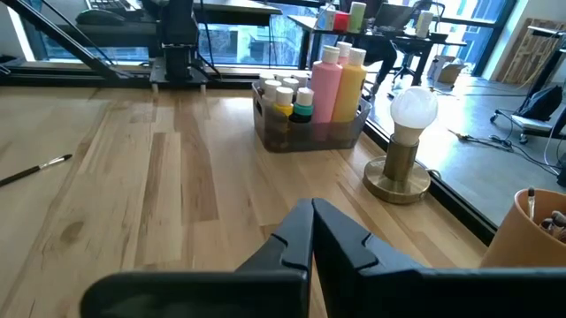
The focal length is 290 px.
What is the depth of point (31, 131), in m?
0.452
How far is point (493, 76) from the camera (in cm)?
436.3
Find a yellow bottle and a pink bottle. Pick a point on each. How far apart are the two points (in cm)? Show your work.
Yellow bottle: at (355, 71), depth ~ 47.5 cm
Pink bottle: at (327, 70), depth ~ 46.4 cm
Gap across the image ~ 4.7 cm
Depth gap = 47.5 - 46.4 = 1.1 cm
Total distance = sqrt(gap across the image**2 + depth gap**2) = sqrt(4.7**2 + 1.1**2) = 4.8 cm
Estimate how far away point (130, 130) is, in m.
0.492
